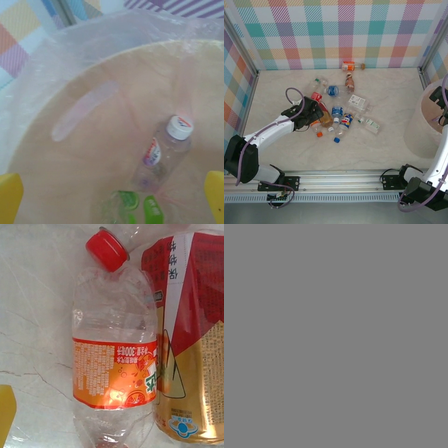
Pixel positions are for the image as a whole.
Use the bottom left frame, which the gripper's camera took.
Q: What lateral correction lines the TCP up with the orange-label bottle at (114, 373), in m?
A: Left by 0.009 m.
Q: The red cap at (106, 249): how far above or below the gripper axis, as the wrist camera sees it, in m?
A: Up by 0.039 m.
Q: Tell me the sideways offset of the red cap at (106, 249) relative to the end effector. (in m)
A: Left by 0.016 m.
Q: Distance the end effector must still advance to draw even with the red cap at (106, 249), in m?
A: 0.097 m.
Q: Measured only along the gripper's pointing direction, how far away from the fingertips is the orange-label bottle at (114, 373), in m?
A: 0.039 m.
